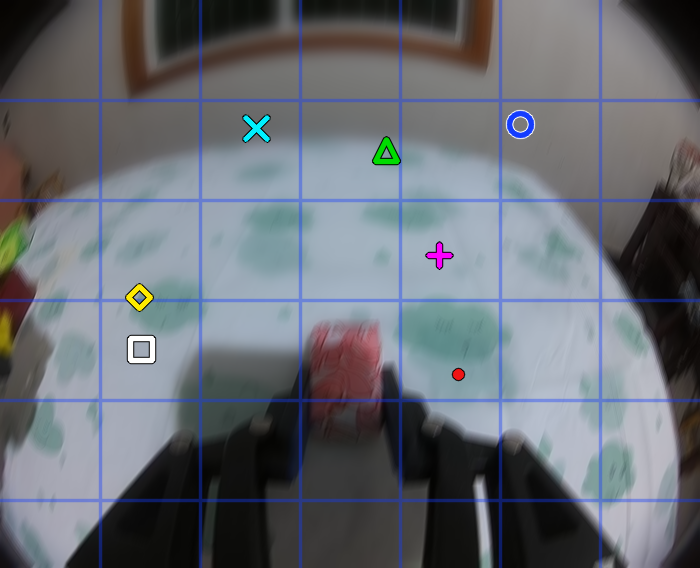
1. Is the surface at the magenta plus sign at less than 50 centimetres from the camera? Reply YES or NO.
YES
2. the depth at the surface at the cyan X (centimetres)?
About 92.7 centimetres
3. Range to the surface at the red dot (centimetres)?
About 13.0 centimetres
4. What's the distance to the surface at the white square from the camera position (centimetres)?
About 13.0 centimetres
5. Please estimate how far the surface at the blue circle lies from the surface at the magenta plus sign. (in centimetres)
About 112.3 centimetres
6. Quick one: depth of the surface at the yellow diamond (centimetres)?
About 15.9 centimetres
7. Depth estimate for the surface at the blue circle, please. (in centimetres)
About 82.4 centimetres
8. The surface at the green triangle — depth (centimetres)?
About 36.9 centimetres
